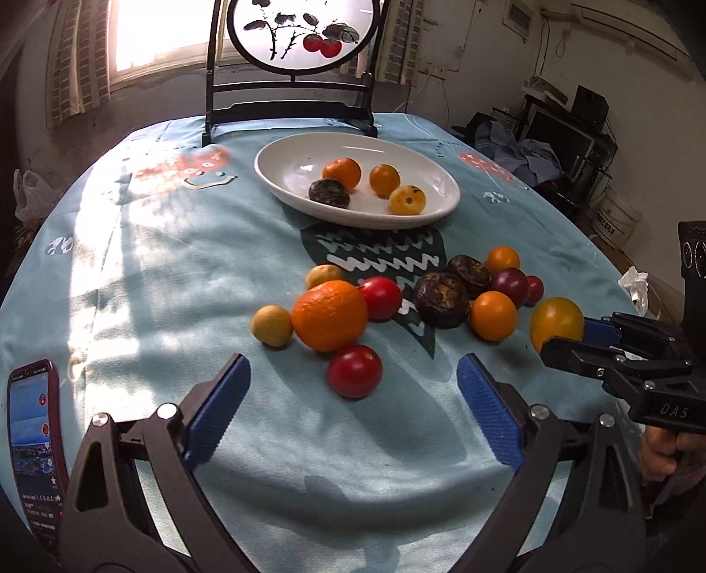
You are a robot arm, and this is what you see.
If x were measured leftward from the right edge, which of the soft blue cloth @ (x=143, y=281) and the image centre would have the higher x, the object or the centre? the object
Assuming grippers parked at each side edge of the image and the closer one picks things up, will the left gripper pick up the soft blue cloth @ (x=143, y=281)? yes
